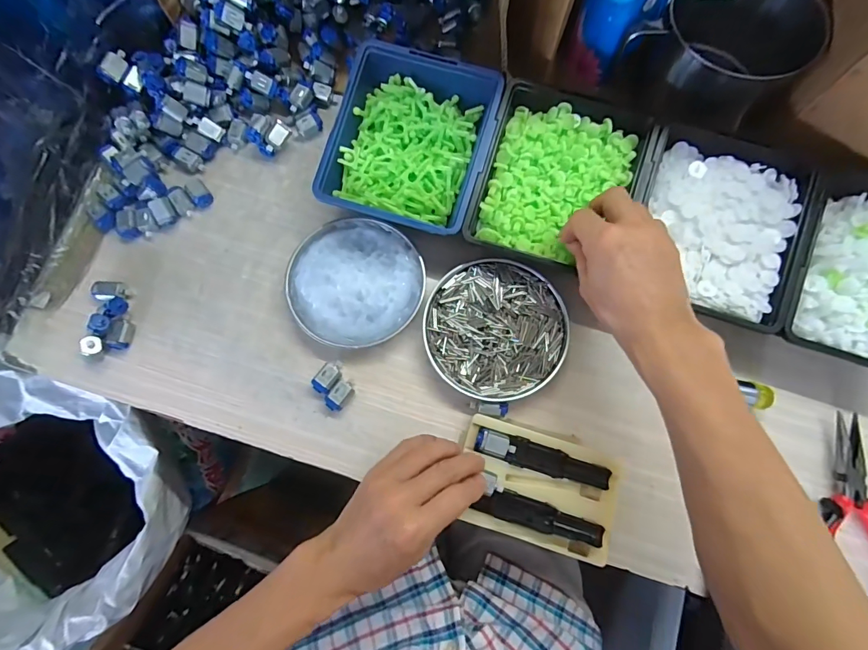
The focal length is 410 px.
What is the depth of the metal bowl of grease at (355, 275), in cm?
40.6
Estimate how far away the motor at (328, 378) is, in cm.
38.9
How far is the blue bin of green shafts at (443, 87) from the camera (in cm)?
40.6
